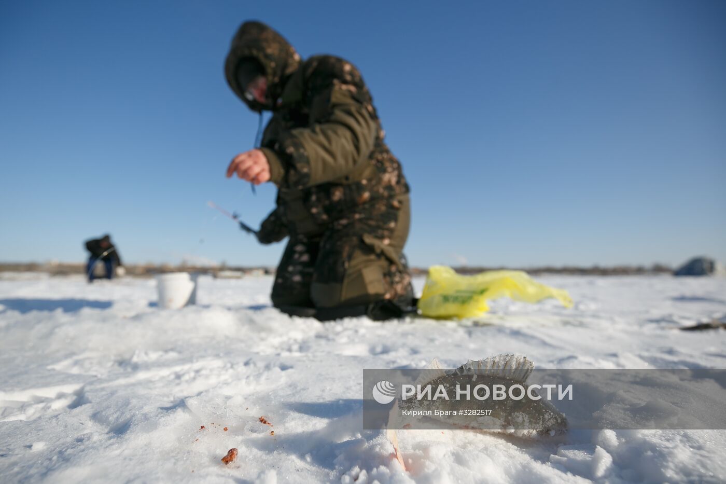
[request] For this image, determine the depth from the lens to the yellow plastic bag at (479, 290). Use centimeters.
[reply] 171 centimeters
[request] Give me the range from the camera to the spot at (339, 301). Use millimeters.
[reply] 1642 millimeters
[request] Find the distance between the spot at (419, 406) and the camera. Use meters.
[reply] 0.72 meters
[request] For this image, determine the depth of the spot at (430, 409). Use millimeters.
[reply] 727 millimeters
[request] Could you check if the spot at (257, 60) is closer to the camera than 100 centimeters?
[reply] nope
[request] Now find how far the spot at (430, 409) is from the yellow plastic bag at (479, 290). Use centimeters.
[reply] 104 centimeters
